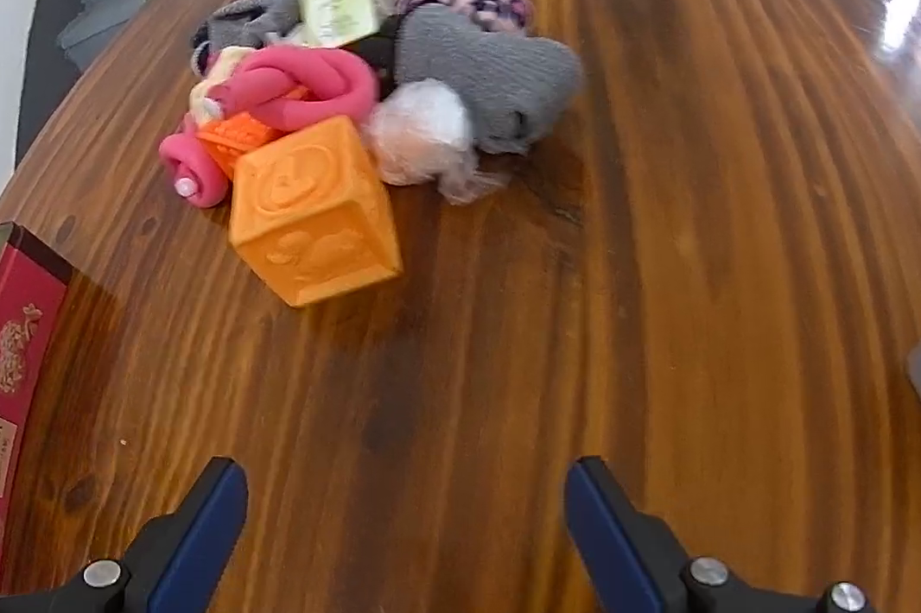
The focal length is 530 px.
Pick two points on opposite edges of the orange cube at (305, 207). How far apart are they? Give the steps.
True size ≈ 7.4 cm
Edges: (283, 137), (334, 295)
Size in the image = √((334 - 283)² + (295 - 137)²) = 166 px
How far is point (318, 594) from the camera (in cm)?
17.9
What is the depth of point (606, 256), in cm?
20.5
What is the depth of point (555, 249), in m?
0.214
